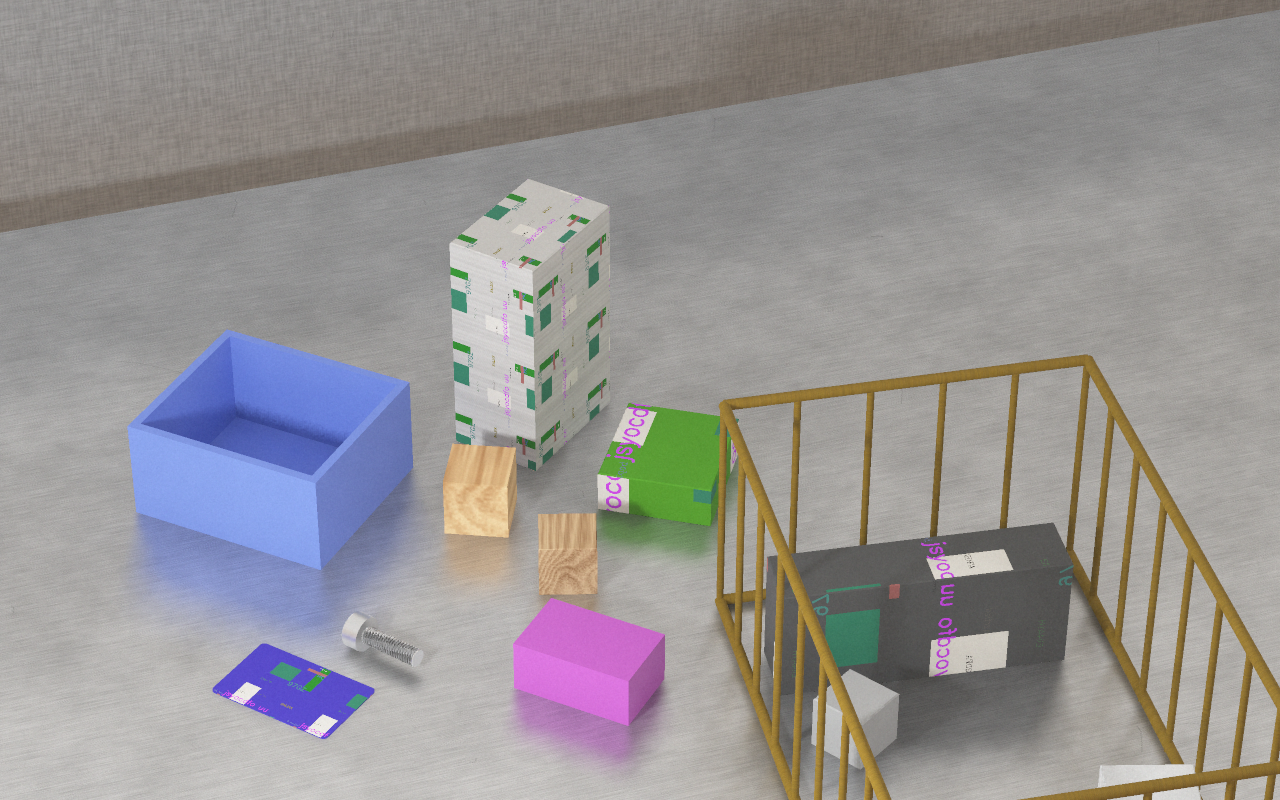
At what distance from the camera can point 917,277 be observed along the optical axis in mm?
2484

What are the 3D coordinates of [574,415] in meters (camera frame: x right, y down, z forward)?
(-0.044, 0.010, 2.316)

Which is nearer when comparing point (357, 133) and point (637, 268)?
point (637, 268)

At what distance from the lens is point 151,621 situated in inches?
85.24

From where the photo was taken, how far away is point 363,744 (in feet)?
6.80

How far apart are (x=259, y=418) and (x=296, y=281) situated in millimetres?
178

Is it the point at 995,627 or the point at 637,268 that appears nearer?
the point at 995,627

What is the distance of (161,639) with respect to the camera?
2.15 meters

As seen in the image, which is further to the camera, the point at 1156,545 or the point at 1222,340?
the point at 1222,340

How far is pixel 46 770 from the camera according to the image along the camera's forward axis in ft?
6.73

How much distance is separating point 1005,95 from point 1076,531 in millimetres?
553

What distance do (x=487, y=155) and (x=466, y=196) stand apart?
0.06 m

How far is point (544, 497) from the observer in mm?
2270

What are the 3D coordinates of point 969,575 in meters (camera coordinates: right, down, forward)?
(0.198, 0.106, 2.082)

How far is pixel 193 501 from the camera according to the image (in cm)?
222.6

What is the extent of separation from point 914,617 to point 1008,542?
0.247ft

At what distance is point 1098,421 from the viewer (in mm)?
2341
